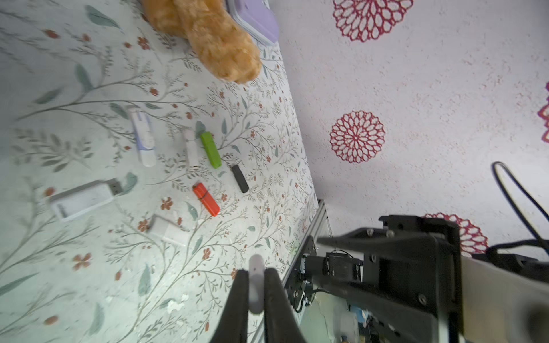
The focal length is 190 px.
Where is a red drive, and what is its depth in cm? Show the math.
Location: (204, 197)
Edge pixels: (195, 184), (217, 214)
Span in the image = sqrt((217 - 195)**2 + (214 - 184)**2) = 37 px
Real span ~ 5.8 cm
Distance from the camera = focal length * real span / span in the image = 190 * 5.8 / 37 = 29.8 cm
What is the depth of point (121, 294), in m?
0.202
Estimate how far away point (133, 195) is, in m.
0.226
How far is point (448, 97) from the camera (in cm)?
54.5
